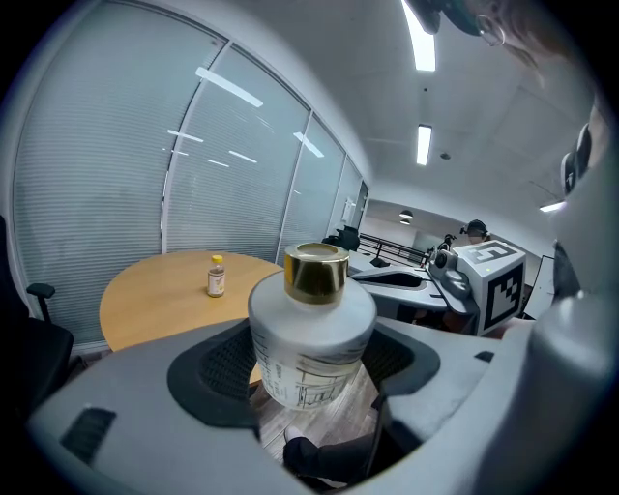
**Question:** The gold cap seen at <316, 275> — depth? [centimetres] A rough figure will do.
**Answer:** 4 centimetres

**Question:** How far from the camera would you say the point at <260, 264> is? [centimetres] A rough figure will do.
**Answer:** 102 centimetres

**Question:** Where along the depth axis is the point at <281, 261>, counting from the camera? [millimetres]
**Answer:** 1782 millimetres

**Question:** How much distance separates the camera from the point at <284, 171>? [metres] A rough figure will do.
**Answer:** 1.38 metres

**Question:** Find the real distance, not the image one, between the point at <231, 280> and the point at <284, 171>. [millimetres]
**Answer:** 1181 millimetres

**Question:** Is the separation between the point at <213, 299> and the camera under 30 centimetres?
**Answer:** no

